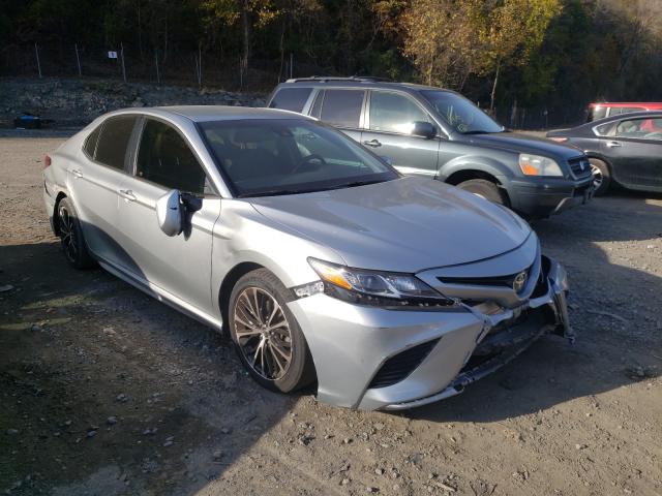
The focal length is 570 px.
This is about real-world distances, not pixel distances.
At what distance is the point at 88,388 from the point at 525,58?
36.5m

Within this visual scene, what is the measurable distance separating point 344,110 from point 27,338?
16.4 ft

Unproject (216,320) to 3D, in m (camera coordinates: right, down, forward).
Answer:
(-0.75, 0.48, 3.77)

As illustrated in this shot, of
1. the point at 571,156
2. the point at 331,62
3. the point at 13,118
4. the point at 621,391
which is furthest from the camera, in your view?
the point at 331,62

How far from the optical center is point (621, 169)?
375 inches

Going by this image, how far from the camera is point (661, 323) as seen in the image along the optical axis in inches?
175

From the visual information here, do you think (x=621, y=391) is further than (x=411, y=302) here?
Yes

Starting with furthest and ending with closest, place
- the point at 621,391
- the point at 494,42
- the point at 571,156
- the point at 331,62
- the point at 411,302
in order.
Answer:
the point at 331,62 → the point at 494,42 → the point at 571,156 → the point at 621,391 → the point at 411,302

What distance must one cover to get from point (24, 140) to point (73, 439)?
15.9 metres

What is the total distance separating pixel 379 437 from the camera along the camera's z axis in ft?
10.1

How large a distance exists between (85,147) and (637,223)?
7.02 m

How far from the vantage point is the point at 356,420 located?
3.24 meters

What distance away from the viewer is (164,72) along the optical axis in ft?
107

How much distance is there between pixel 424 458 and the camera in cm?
292

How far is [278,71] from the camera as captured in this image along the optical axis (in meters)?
36.9

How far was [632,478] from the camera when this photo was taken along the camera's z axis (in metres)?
2.78

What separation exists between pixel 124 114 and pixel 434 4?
2521 cm

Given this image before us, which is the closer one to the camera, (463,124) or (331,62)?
(463,124)

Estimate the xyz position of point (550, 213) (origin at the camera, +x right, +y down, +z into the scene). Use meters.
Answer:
(2.55, -0.40, 6.65)

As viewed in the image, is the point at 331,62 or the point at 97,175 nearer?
the point at 97,175

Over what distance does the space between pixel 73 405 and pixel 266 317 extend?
1239mm

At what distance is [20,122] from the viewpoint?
19906mm

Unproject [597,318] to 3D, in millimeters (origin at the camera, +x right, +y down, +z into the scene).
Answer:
(2104, 560, 4523)
